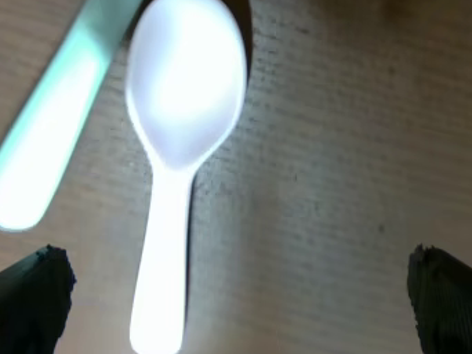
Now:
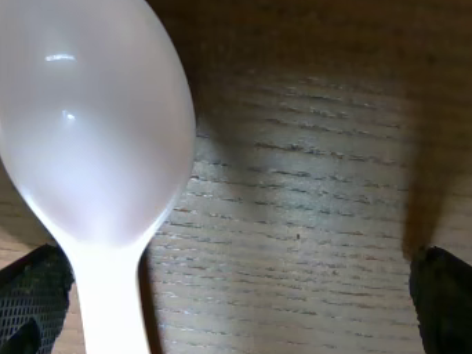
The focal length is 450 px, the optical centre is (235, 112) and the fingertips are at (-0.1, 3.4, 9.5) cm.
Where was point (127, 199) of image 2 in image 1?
[192, 136]
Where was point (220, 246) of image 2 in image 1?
[243, 178]
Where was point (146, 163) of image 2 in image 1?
[211, 113]
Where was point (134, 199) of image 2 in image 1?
[196, 136]
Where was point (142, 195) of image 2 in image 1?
[204, 132]
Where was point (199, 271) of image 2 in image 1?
[227, 195]
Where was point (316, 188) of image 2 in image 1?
[312, 145]
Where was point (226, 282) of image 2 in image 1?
[243, 205]
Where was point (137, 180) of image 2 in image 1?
[200, 123]
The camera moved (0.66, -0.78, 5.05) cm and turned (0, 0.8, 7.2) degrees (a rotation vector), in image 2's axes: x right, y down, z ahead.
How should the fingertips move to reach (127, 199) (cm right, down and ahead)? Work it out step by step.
In image 1: (192, 136)
Lens distortion: small
Without the rotation = (192, 136) rotated by (0, -0.8, -7.2) degrees = (189, 142)
Disparity in x = 189 - 127 = 62 px
Pixels from centre = 189 - 235 = -46 px
Depth = (focal length · move right - pixels from centre · move ahead) / disparity = (450 · 0.66 - (-46) · 5.05) / 62 = (297 - (-232.3)) / 62 = 529.3 / 62 = 8.5 cm
Right of the camera = (x - centre x) · depth / focal length = (127 - 235) · 8.5 / 450 = -2.0 cm
Down from the camera = (y - centre y) · depth / focal length = (199 - 112) · 8.5 / 450 = 1.6 cm
Offset = (right, down, depth) - fingertips = (-2.0, 1.6, 8.5) - (-0.1, 3.4, 9.5) = (-1.9, -1.8, -1.0) cm
Between the fingers? no
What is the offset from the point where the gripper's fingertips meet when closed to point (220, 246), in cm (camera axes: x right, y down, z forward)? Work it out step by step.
In image 1: (243, 178)
Lens distortion: small
Without the rotation = (243, 178) rotated by (0, -0.8, -7.2) degrees = (245, 177)
Disparity in y = 177 - 246 = -69 px
Pixels from centre = 177 - 112 = 65 px
Depth = (focal length · move down - pixels from centre · move ahead) / disparity = (450 · (-0.78) - 65 · 5.05) / (-69) = (-351 - 328.25) / (-69) = -679.25 / (-69) = 9.8 cm
Right of the camera = (x - centre x) · depth / focal length = (220 - 235) · 9.8 / 450 = -0.3 cm
Down from the camera = (y - centre y) · depth / focal length = (246 - 112) · 9.8 / 450 = 2.9 cm
Offset = (right, down, depth) - fingertips = (-0.3, 2.9, 9.8) - (-0.1, 3.4, 9.5) = (-0.2, -0.5, 0.3) cm
Between the fingers? yes
